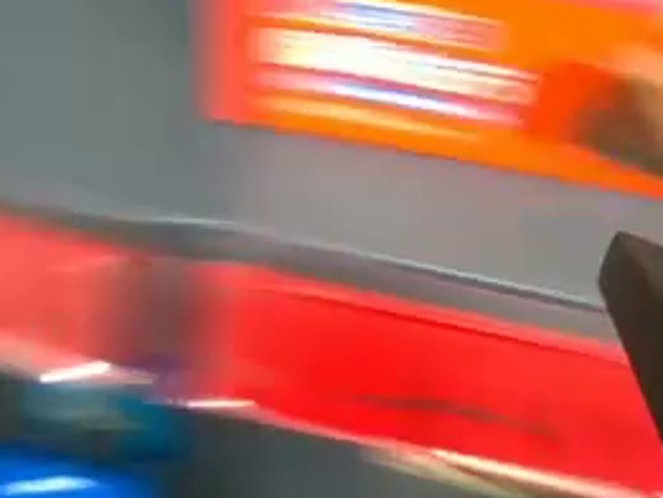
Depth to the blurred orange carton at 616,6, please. 0.195 m
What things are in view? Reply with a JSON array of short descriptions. ["blurred orange object with pale streaks", "long red strip", "shiny blue object", "dark finger-like part"]
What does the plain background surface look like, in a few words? A plain grey surface
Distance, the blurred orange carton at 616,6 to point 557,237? 0.056 m
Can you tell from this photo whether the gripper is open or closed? No, only one dark finger-like part shows at the right edge, so it isn't clear whether the gripper is open or closed.
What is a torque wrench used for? A torque wrench is used to tighten a bolt or nut to a specific torque.
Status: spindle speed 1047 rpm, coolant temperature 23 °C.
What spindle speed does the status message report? The status message reports a spindle speed of 1047 rpm.
